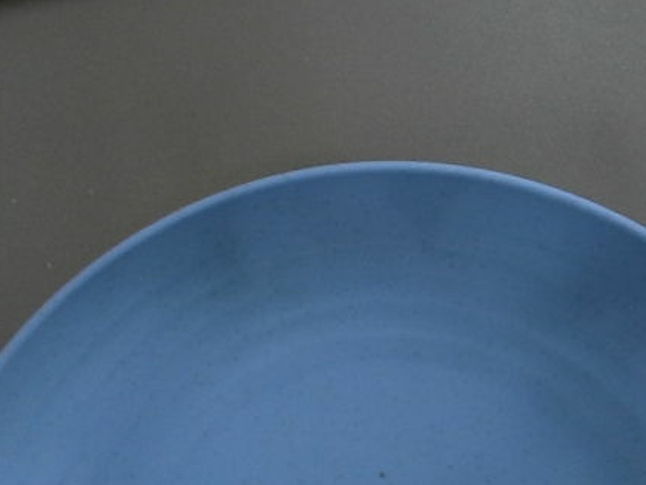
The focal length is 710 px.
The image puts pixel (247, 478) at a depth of 0.183 m.
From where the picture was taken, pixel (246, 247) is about 0.179 m away.
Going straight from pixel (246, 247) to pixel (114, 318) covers 0.036 m.
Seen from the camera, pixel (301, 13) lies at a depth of 0.214 m.
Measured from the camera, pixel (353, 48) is 0.209 m away.
